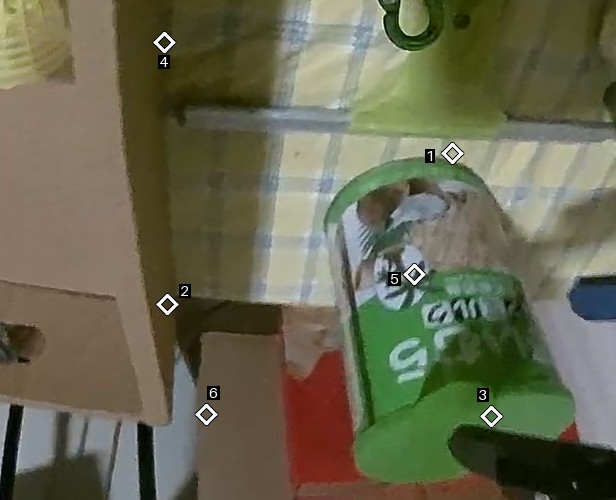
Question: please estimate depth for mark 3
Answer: 8.9 inches

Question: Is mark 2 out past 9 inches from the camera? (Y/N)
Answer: Y

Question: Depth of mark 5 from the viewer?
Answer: 10.2 inches

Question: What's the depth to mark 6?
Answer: 27.0 inches

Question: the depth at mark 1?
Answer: 11.9 inches

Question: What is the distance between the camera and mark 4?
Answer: 9.4 inches

